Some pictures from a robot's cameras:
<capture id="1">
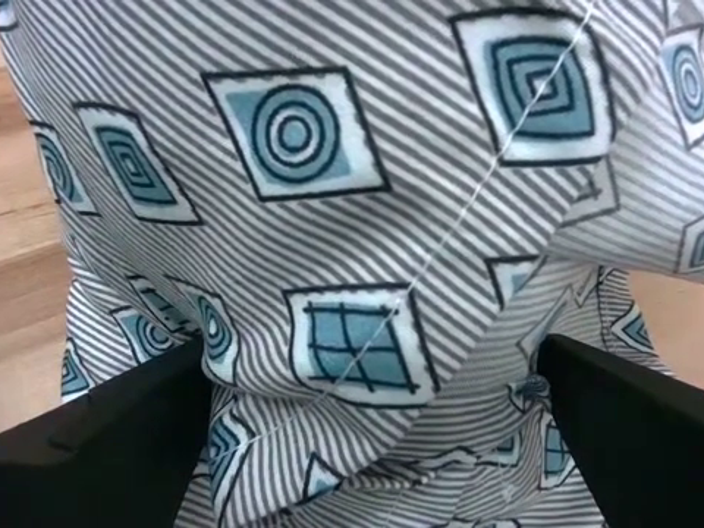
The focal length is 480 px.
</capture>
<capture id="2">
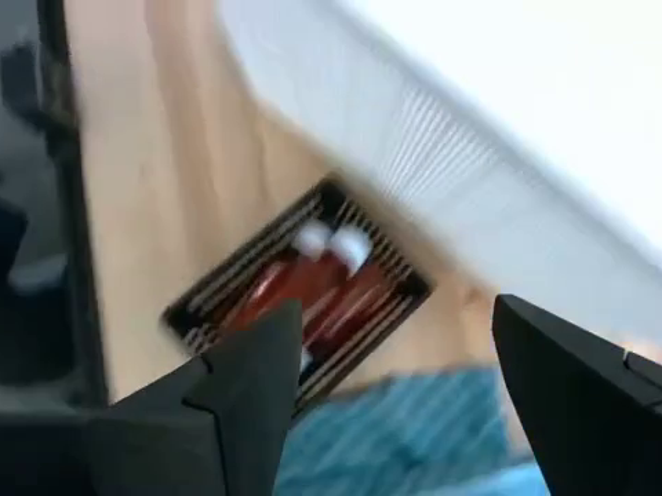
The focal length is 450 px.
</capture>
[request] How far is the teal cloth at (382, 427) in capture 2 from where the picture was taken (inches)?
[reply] Roughly 13.4 inches.
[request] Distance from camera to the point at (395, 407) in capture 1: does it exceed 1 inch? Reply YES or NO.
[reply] YES.
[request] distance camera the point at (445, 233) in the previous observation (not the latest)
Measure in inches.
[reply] Roughly 2.4 inches.
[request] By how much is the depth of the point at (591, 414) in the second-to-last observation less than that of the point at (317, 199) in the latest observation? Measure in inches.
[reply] 9.7 inches.
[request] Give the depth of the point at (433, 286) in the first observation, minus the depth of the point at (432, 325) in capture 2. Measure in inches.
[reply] -11.8 inches.
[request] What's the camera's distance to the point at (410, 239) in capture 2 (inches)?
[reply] Roughly 14.6 inches.
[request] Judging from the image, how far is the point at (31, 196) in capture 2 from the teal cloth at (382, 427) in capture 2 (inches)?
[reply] Roughly 12.8 inches.
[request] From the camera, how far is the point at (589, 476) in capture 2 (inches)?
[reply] Roughly 2.8 inches.
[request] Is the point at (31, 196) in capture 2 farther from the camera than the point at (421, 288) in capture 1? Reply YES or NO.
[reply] YES.
